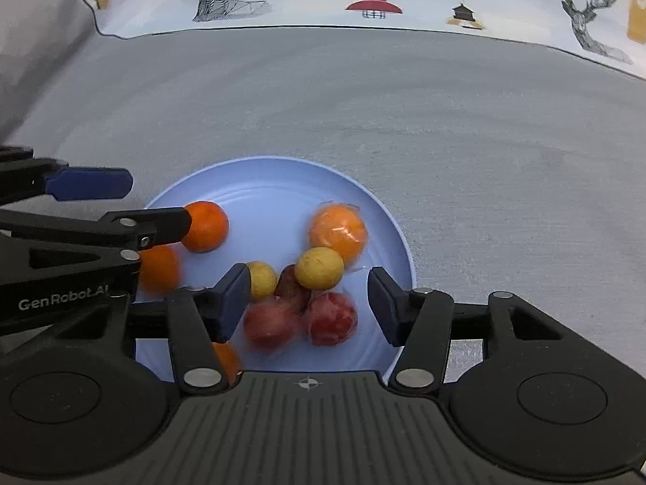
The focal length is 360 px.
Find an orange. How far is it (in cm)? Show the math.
Pixel: (209, 227)
Edges: (203, 252), (208, 201)
Apparent size = sqrt((208 - 203)**2 + (252 - 201)**2) = 51 px
Actual size ~ 3.5 cm
Distance from the camera = focal length * actual size / apparent size = 360 * 3.5 / 51 = 24.7 cm
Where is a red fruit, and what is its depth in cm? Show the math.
Pixel: (332, 316)
Edges: (304, 319), (357, 319)
Apparent size = 357 - 304 = 53 px
Actual size ~ 3.0 cm
Distance from the camera = focal length * actual size / apparent size = 360 * 3.0 / 53 = 20.4 cm
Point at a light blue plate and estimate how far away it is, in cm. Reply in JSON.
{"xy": [268, 197], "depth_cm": 27.1}
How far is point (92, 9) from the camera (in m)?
0.438
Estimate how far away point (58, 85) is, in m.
0.403
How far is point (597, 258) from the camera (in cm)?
22.2
